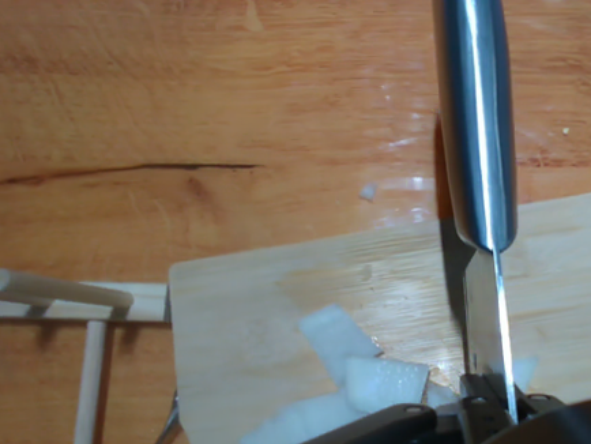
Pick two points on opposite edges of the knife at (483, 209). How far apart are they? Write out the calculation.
True size ≈ 1.8 cm
Edges: (455, 211), (516, 207)
Size in pixels = √((516 - 455)² + (211 - 207)²) = 61 px
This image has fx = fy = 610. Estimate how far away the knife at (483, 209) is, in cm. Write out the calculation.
Distance from the camera = focal length × true size / size in pixels = 610 × 1.8 / 61 = 18.0 cm
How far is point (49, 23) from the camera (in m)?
0.373
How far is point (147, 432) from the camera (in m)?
0.317
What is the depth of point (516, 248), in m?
0.299
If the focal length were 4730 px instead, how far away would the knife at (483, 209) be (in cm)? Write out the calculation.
Distance from the camera = focal length × true size / size in pixels = 4730 × 1.8 / 61 = 139.6 cm
